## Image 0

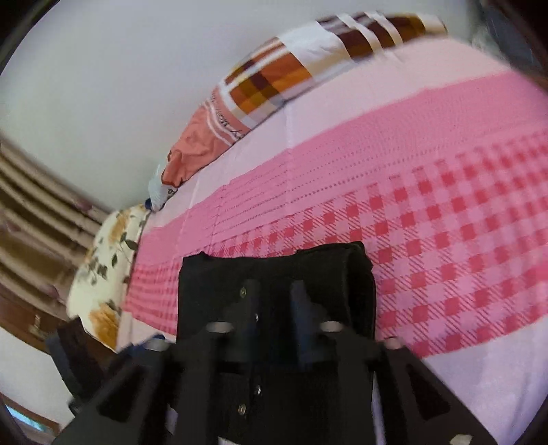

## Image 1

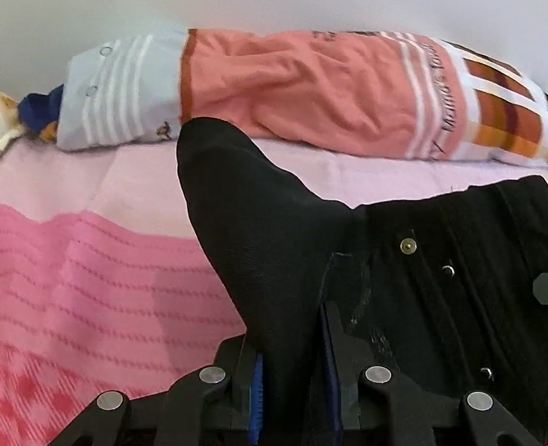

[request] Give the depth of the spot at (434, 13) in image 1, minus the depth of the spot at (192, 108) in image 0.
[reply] -14.1 centimeters.
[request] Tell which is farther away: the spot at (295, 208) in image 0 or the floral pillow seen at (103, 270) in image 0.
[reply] The floral pillow seen at (103, 270) in image 0.
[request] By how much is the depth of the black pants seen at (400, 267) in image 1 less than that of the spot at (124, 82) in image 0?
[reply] 24.6 centimeters.
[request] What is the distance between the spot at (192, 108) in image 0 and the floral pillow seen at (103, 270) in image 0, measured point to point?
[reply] 68.6 centimeters.
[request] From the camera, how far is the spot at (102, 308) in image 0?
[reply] 54.8 centimeters.
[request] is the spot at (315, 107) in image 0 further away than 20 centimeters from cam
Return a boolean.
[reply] True
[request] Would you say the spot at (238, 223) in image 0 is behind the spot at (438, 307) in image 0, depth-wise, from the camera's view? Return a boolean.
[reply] True
